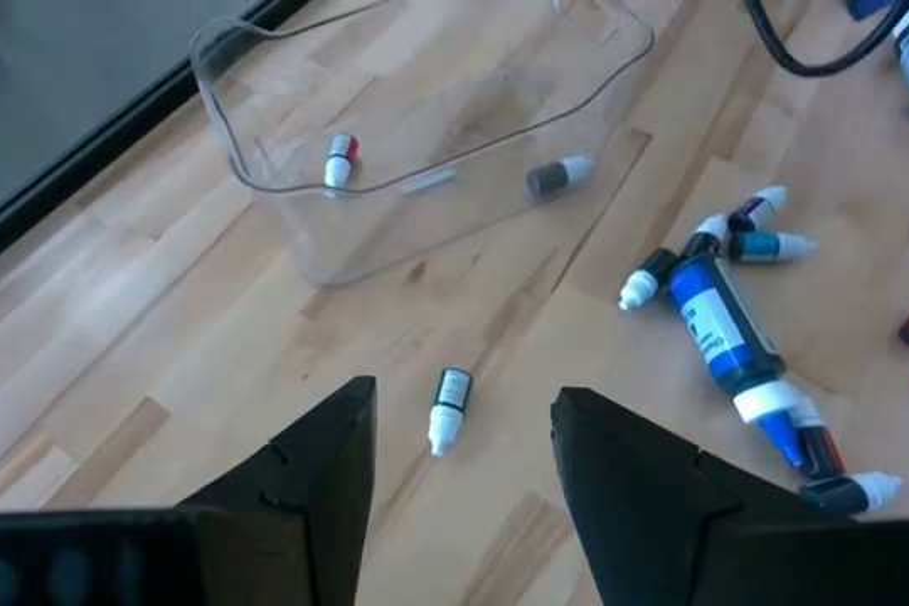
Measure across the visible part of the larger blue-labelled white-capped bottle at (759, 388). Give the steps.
True span ≈ 12.3 cm
Edges: (683, 262), (805, 463)
Span in the image = √((805 - 683)² + (463 - 262)²) = 235 px
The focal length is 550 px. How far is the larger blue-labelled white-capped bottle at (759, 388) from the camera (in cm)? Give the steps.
Depth = focal length · true span / span in the image = 550 · 12.3 / 235 = 28.8 cm
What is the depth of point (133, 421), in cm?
32.8
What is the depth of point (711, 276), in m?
0.311
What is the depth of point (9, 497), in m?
0.310
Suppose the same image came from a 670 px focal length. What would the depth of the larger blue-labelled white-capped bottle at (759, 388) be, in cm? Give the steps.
Depth = focal length · true span / span in the image = 670 · 12.3 / 235 = 35.1 cm
